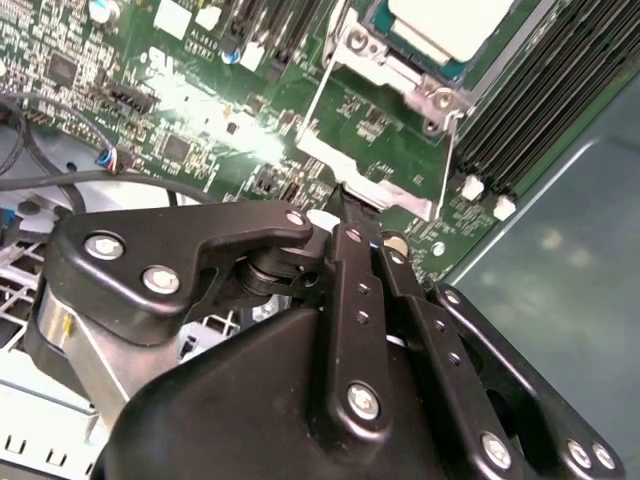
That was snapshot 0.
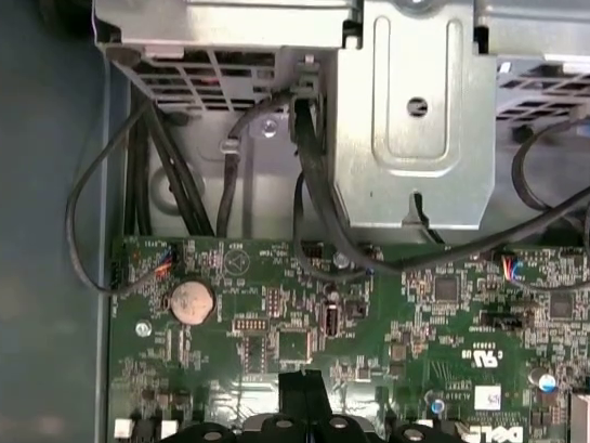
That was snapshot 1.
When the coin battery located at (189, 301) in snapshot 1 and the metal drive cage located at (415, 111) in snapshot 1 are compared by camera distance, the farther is the coin battery.
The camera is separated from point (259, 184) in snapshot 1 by 22.1 cm.
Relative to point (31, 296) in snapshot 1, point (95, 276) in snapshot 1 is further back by 4.9 cm.
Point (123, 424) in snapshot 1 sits 18.6 cm from the camera.
